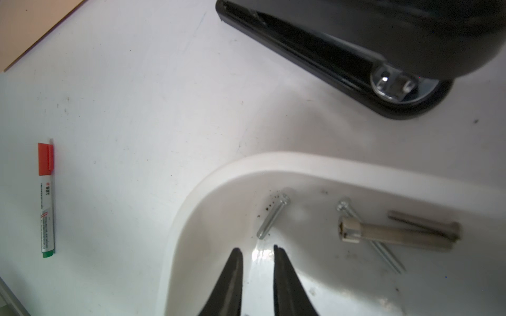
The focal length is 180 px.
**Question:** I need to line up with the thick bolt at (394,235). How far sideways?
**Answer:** Right by 71 millimetres.

